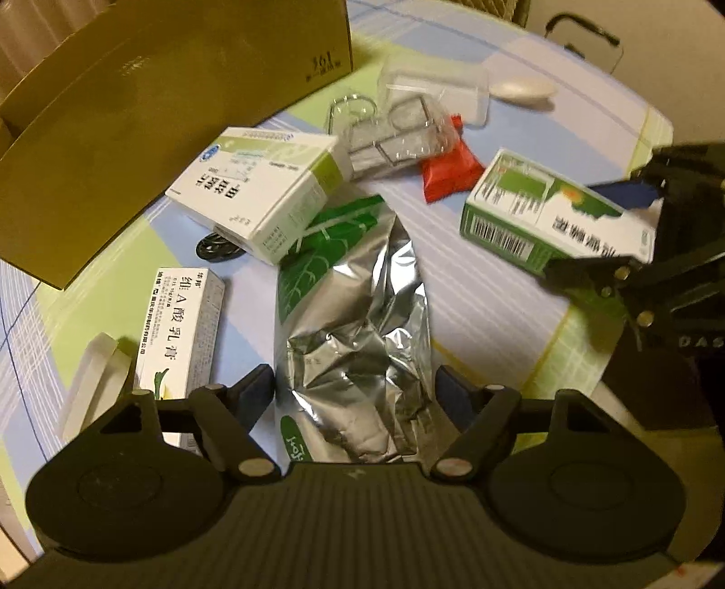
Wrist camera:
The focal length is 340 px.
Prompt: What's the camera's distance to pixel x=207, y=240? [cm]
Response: 19.6 centimeters

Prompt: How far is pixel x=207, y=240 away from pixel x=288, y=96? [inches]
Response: 5.4 inches

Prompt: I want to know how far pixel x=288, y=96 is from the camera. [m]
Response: 0.237 meters

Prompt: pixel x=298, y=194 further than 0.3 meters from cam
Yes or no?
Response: no

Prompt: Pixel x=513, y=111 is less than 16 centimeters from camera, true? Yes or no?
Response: no

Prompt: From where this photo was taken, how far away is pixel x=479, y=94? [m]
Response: 0.235 meters

